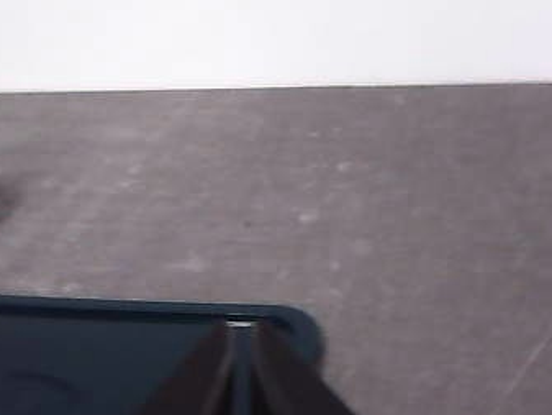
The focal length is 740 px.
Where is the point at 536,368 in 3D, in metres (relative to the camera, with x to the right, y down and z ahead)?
(0.120, 0.074, 0.356)

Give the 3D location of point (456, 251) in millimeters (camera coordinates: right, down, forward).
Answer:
(107, 26, 449)

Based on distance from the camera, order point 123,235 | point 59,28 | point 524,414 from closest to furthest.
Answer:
point 524,414
point 123,235
point 59,28

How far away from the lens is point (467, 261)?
1.442 ft

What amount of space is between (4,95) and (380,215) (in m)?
0.488

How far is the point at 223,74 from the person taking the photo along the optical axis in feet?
2.441

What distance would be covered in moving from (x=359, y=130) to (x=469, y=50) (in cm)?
15.1

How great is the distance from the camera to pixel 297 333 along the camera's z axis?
0.377 meters

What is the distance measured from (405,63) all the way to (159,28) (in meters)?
0.245

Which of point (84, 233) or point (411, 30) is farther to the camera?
point (411, 30)

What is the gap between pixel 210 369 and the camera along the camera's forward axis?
3.98 inches

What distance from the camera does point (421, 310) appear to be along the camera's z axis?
0.399 m

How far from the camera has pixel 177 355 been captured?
0.371m

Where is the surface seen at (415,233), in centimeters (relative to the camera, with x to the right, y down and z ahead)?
(8.8, 1.6, 47.3)

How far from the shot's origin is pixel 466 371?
1.169 ft

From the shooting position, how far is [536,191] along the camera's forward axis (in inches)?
20.20

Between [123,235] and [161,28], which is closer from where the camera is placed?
[123,235]

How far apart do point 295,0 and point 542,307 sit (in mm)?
409

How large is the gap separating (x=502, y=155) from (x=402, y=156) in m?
0.074

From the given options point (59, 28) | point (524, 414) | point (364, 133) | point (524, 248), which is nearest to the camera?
point (524, 414)

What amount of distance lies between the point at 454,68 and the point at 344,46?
10.6cm

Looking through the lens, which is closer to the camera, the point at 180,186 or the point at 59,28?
the point at 180,186

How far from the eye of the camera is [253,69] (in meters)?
0.738
